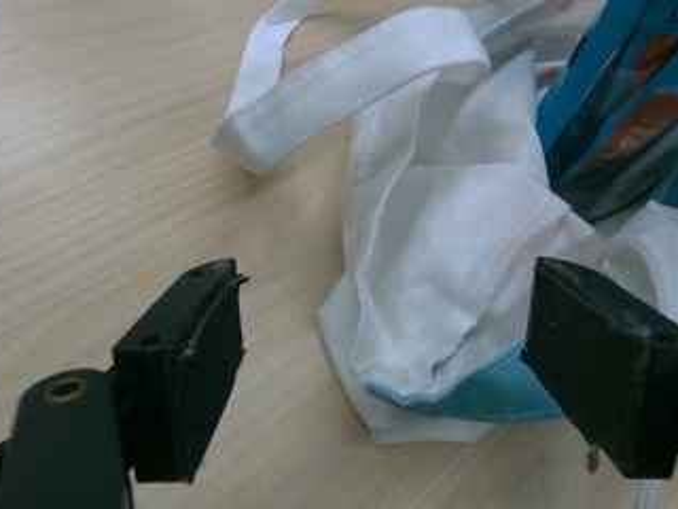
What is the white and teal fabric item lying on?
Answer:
A light wood-grain surface
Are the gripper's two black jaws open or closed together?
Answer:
The two jaws are open, with a wide gap between them.
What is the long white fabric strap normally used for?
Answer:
It is normally used as a handle for holding or carrying something.
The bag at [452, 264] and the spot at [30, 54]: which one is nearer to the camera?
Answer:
It looks like the bag at [452, 264] is nearer.
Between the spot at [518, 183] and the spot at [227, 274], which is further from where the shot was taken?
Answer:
The spot at [518, 183], I'd say.
